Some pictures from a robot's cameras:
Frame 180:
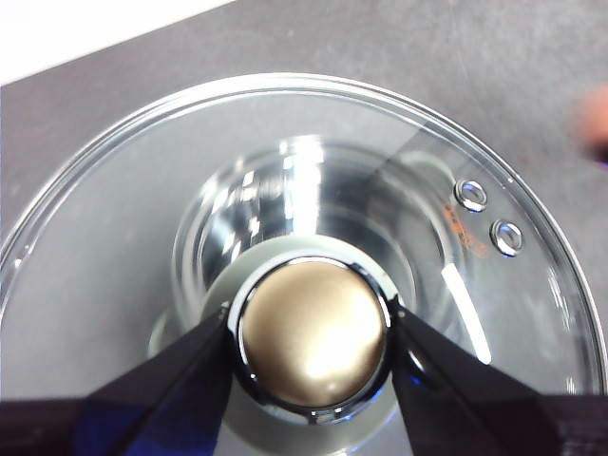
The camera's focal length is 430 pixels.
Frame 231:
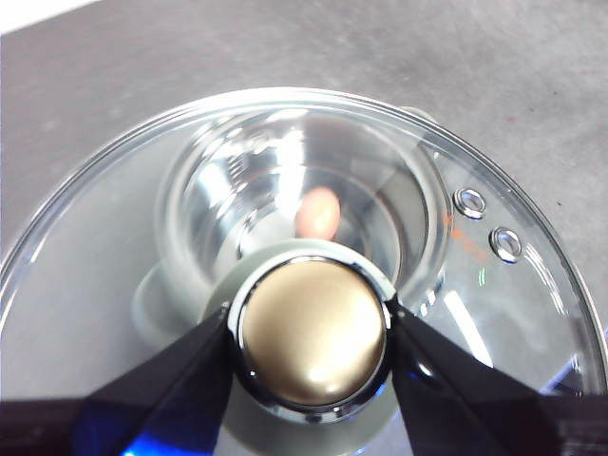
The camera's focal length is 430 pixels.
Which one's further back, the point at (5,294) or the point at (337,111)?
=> The point at (337,111).
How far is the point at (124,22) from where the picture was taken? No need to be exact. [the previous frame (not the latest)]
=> 64 cm.
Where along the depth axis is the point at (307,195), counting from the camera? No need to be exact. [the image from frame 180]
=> 21 cm.
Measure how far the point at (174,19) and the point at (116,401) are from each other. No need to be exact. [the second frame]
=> 70 cm.
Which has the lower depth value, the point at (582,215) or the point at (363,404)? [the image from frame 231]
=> The point at (363,404).
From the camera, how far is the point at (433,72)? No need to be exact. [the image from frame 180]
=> 68 cm.
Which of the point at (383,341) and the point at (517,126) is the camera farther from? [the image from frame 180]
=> The point at (517,126).
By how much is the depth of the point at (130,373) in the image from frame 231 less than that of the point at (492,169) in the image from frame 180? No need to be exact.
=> 11 cm.
